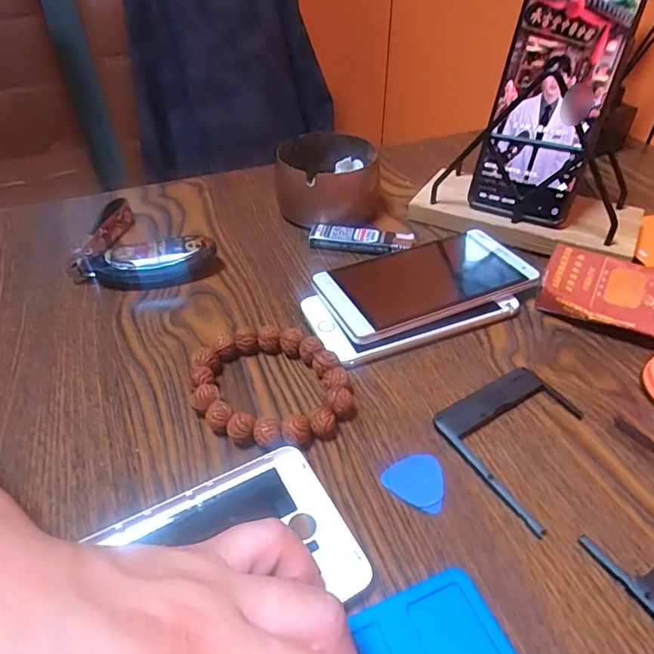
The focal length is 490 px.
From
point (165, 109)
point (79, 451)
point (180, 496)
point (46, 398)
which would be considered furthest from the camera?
point (165, 109)

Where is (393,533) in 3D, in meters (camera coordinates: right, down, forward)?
(0.030, 0.092, 0.219)

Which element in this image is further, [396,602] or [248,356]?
[248,356]

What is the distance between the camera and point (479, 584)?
0.662 ft

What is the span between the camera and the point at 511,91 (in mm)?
362

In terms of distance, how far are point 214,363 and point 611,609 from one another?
21.8 cm

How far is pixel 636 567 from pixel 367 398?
0.14 m

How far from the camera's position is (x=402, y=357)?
0.975 feet

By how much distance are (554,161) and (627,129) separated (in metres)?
0.23

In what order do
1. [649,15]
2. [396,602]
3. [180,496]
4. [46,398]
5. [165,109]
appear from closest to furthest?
[396,602]
[180,496]
[46,398]
[649,15]
[165,109]

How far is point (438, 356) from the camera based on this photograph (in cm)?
29.8

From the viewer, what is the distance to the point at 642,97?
50.7 centimetres

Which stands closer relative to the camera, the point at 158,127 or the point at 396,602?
the point at 396,602

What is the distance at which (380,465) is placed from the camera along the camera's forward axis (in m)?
0.24

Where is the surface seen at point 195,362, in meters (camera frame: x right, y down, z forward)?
(-0.075, 0.020, 0.278)

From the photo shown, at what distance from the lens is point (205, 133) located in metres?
0.89

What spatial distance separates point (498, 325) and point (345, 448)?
13.6cm

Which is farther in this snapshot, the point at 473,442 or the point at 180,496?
the point at 473,442

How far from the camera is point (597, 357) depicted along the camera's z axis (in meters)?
0.30

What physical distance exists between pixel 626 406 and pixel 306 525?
0.612 ft

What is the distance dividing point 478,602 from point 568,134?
1.031 ft

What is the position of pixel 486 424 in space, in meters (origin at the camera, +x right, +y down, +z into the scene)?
(0.085, 0.052, 0.260)

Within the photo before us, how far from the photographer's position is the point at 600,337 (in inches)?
12.23
